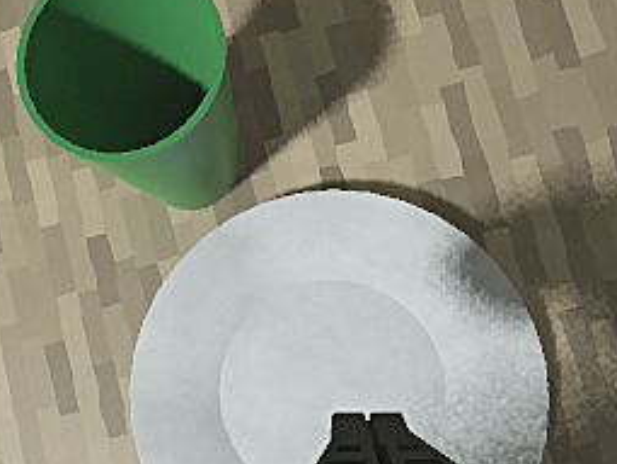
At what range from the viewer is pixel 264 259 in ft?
0.776

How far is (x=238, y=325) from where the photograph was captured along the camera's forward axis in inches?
9.23

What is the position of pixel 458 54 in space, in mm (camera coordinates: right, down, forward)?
(75, -86, 273)

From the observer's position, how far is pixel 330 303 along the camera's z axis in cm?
23.7

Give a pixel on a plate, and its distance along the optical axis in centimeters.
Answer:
[320,346], 23.2 centimeters

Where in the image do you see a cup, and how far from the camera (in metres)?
(134, 78), 0.225 metres

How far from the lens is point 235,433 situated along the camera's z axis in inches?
8.70

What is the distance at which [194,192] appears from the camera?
22.0 centimetres

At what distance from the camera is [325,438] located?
22.0cm

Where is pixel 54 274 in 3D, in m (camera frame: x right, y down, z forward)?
(-0.138, 0.025, 0.247)

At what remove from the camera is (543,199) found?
0.253 metres

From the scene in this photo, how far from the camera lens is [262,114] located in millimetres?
267
